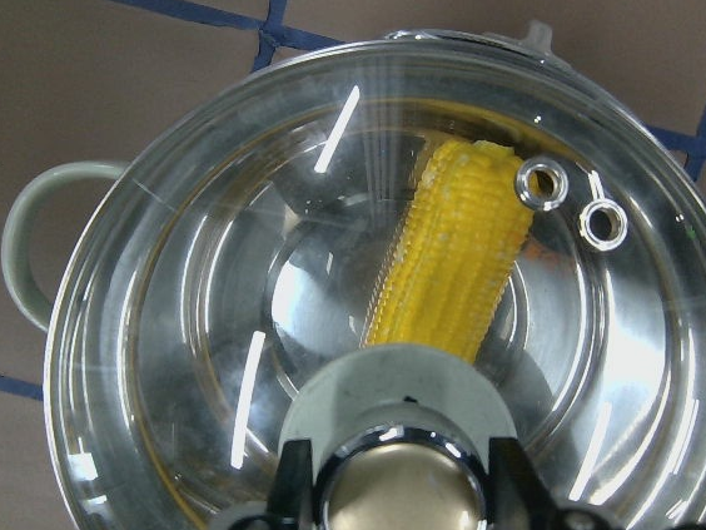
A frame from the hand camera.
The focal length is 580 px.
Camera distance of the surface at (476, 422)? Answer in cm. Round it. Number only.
16
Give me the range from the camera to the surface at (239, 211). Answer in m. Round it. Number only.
0.26
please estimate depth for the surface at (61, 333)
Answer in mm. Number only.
194
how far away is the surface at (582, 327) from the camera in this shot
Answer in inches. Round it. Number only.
11
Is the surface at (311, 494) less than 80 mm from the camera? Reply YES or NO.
NO.
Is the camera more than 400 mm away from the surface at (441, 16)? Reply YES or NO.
NO.
